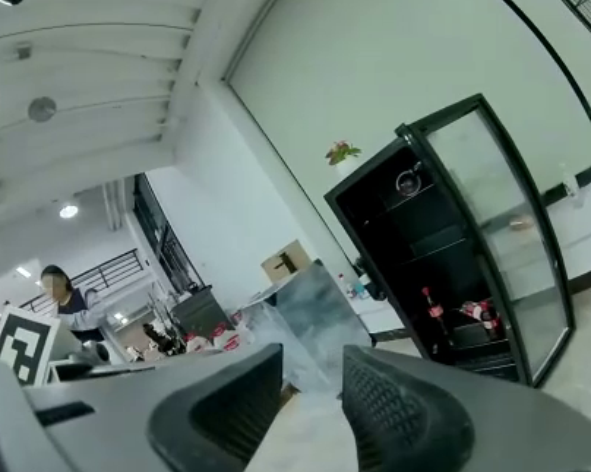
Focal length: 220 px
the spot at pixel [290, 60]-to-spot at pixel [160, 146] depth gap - 1.11 meters.
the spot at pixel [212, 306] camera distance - 2.39 meters.
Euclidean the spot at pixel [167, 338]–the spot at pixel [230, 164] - 4.99 meters.
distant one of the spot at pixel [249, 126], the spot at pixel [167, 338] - The spot at pixel [167, 338].
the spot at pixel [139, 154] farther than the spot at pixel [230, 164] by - 0.42 meters.
